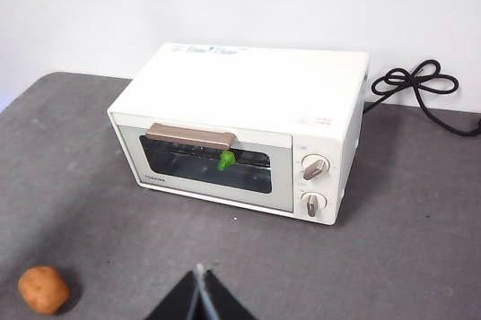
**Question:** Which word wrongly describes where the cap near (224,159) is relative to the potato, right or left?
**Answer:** Left

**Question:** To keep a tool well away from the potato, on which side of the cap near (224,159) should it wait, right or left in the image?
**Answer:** Right

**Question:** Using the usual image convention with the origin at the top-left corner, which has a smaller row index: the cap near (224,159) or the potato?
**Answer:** The cap

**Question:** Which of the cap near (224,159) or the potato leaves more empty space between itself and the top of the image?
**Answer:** The potato

